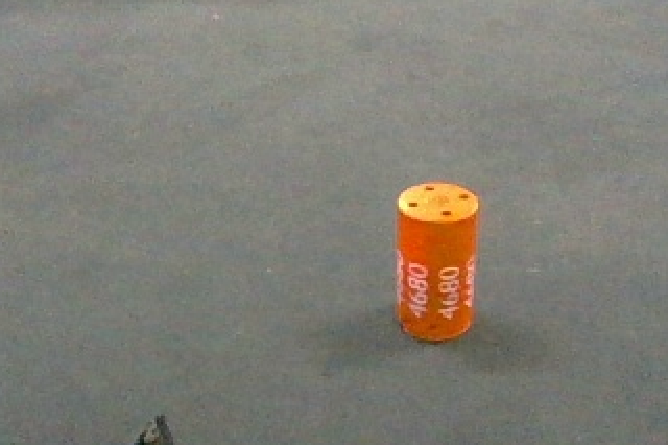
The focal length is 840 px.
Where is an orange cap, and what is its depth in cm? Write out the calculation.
Position in the image: (437, 212)
Opposite edges: (438, 182), (438, 339)
Apparent span = 339 - 182 = 157 px
Actual span ≈ 9.1 cm
Distance from the camera = focal length * actual span / apparent span = 840 * 9.1 / 157 = 48.7 cm
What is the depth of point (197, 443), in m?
0.41
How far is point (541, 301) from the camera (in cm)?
53.0
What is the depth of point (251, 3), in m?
1.19
